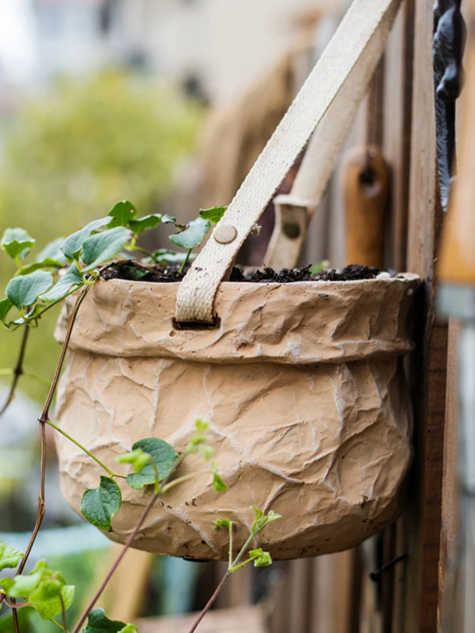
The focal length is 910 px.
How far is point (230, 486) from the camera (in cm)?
48.5
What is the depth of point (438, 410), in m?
0.549
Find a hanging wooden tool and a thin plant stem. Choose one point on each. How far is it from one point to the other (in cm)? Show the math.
Hanging wooden tool: pixel (365, 205), depth ≈ 71.5 cm
Thin plant stem: pixel (43, 430), depth ≈ 48.2 cm
Gap across the image ≈ 25.2 cm
Depth gap = 71.5 - 48.2 = 23.3 cm
Total distance = √(gap across the image² + depth gap²) = √(25.2² + 23.3²) = 34.3 cm
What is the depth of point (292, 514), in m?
0.493
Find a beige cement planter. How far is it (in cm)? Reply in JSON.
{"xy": [256, 406], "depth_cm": 49.2}
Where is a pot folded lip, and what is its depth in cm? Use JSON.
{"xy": [250, 321], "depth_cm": 48.0}
